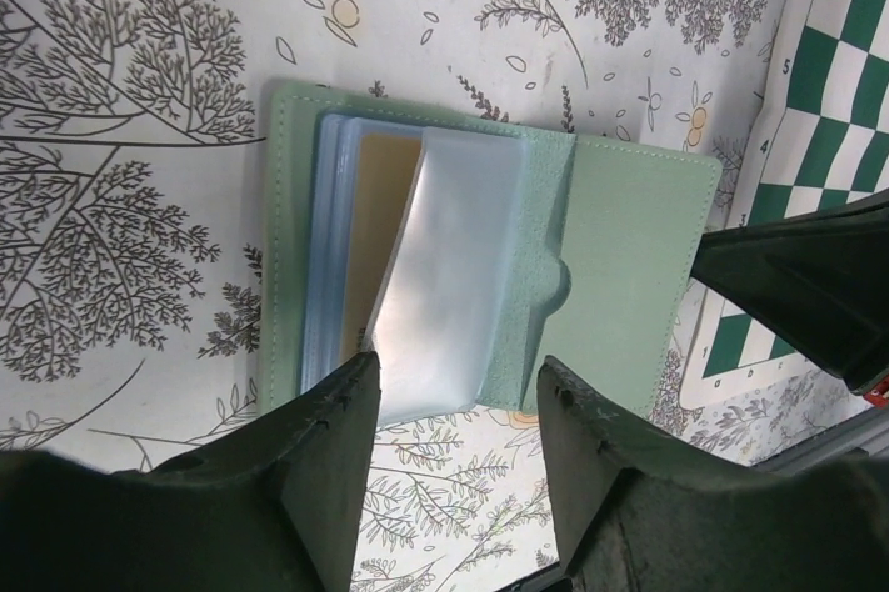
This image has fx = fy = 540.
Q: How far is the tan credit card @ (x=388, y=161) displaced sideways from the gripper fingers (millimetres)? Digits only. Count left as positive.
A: +19
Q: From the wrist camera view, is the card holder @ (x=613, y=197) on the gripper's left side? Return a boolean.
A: false
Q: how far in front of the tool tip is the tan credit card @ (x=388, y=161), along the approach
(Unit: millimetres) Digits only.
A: 46
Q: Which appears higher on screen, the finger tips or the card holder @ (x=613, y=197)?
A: the card holder @ (x=613, y=197)
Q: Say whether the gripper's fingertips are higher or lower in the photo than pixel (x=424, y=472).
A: higher
